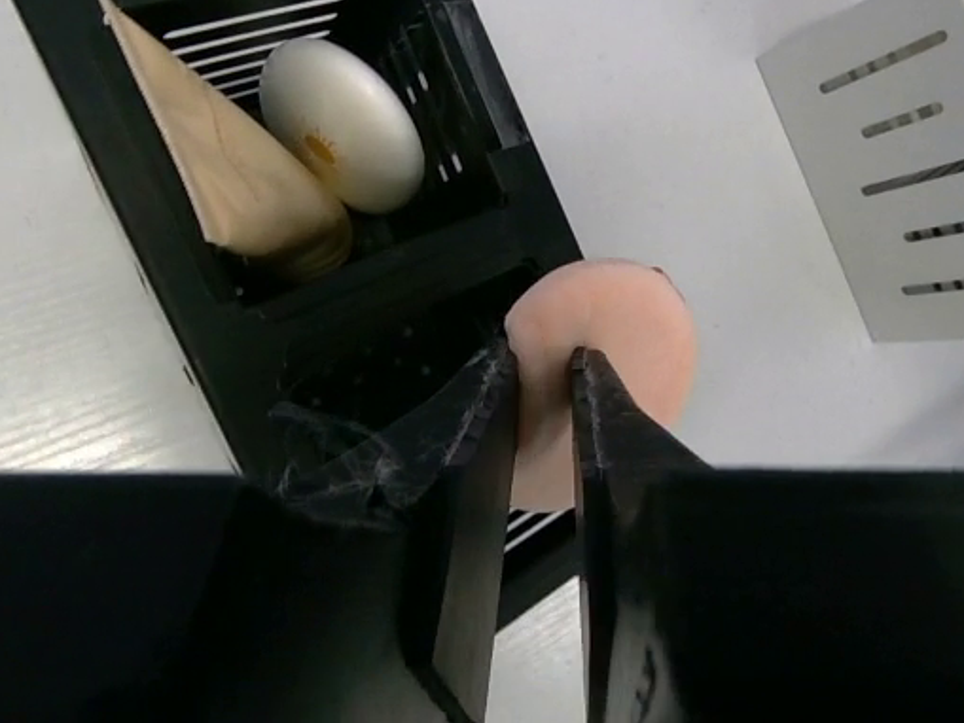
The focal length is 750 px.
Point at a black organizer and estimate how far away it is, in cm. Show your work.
Position in the image: (364, 339)
Edges: (130, 240), (503, 72)
Size in pixels = sqrt((503 - 130)^2 + (240 - 72)^2) = 409 px
Physical size: about 10.6 cm
Distance from the camera = focal length * physical size / size in pixels = 750 * 10.6 / 409 = 19.4 cm
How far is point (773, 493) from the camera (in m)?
0.034
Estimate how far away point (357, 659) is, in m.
0.055
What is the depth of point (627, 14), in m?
0.399
